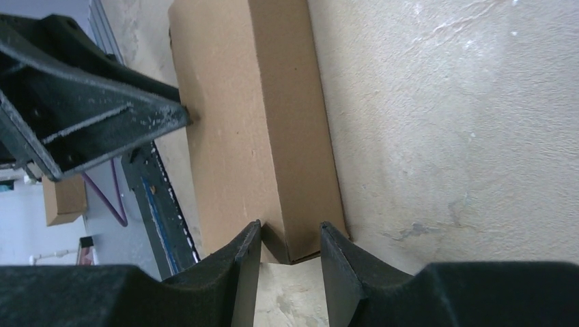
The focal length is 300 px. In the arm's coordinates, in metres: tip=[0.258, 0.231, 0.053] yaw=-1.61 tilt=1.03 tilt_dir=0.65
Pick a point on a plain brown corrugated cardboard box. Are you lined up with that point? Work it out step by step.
Plain brown corrugated cardboard box: pixel (246, 60)
Where the gripper would land if lowered straight down: (291, 219)
Offset right in the image ≈ -0.025 m
Offset up in the image ≈ 0.081 m
Image right, in the arm's axes = (cos(yaw), sin(yaw)) = (cos(-1.61), sin(-1.61)) = (-0.039, -0.999)
Image up, in the arm's axes = (-sin(yaw), cos(yaw)) = (0.999, -0.039)
Move = offset right * image right + offset up * image up = -0.025 * (-0.039, -0.999) + 0.081 * (0.999, -0.039) = (0.082, 0.022) m
Goal = tip + move = (0.258, 0.231) + (0.082, 0.022) = (0.340, 0.253) m
Distance to move = sqrt(0.082^2 + 0.022^2) = 0.085 m
Lined up (within 0.02 m)? 0.085 >= 0.02, so no
